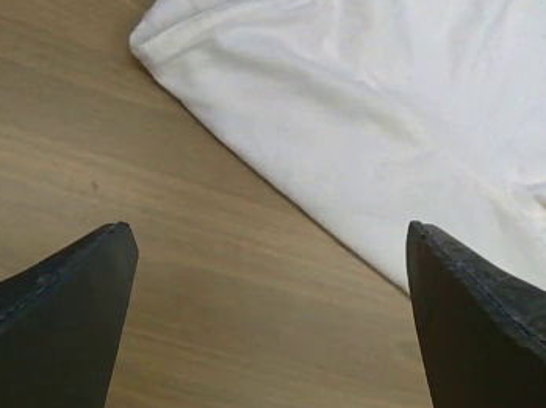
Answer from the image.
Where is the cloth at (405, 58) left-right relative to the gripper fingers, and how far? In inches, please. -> Right by 2.9 inches
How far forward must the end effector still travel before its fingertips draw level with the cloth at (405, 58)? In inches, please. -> Approximately 8.1 inches
